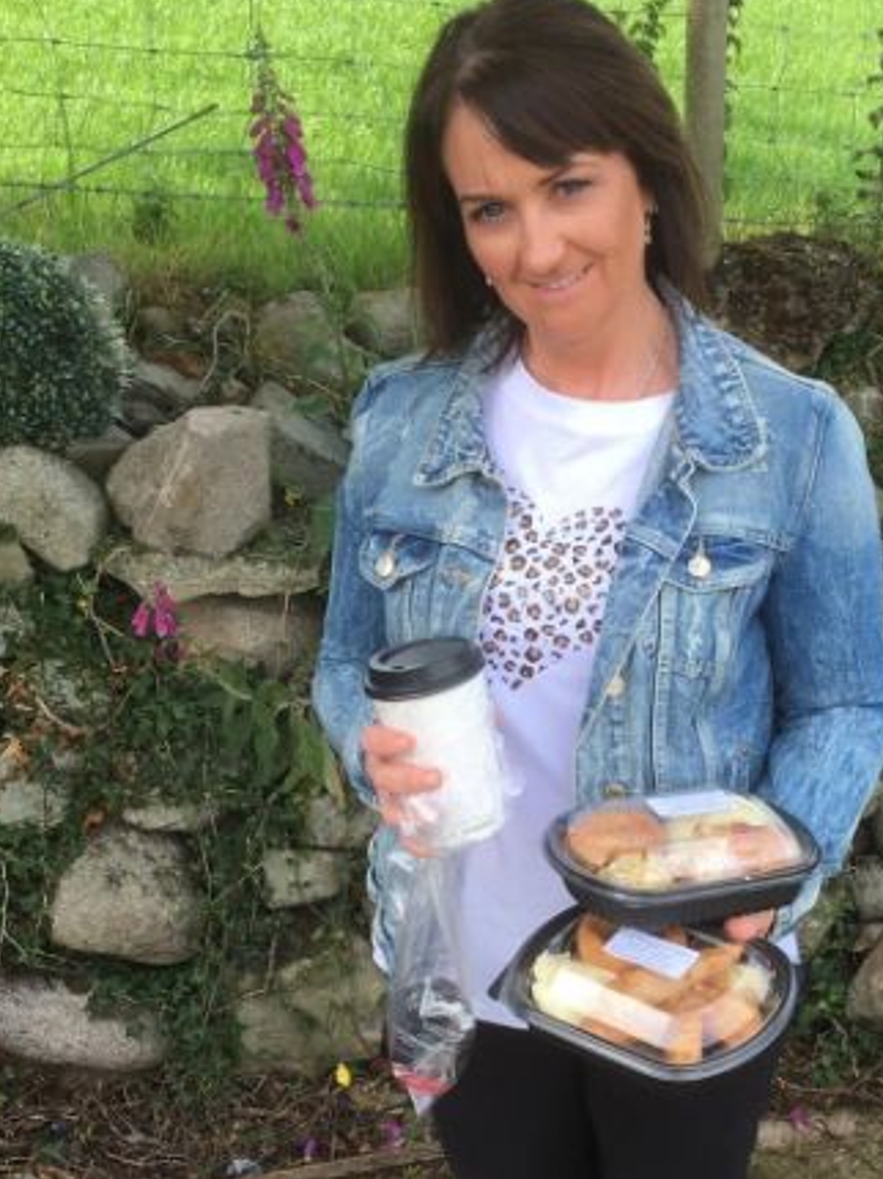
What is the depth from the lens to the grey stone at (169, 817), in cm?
341.4
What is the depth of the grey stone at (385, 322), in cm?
395.7
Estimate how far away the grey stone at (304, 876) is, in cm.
349.6
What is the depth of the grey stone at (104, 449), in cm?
345.3
